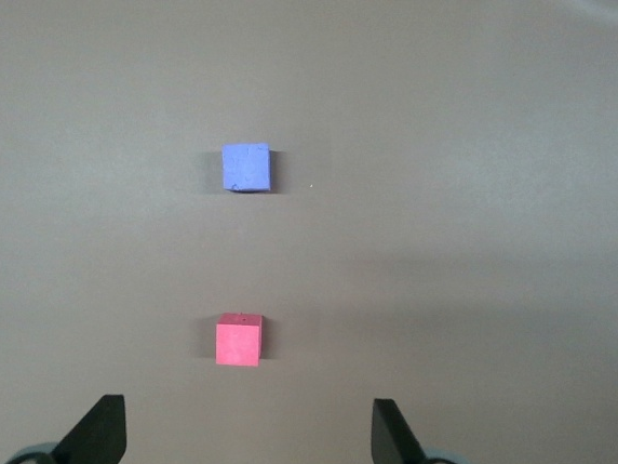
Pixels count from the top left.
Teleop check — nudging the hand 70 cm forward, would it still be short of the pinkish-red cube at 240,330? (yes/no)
No.
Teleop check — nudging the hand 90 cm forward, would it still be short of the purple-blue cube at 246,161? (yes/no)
No.
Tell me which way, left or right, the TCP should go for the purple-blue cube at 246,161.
left
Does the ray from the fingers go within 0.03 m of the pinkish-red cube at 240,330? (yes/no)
No.
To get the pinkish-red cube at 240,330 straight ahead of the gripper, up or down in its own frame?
Down.
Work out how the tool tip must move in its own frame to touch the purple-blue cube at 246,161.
Left by 2.8 cm, up by 16.3 cm and forward by 40.5 cm.
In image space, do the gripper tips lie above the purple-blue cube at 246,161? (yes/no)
No.
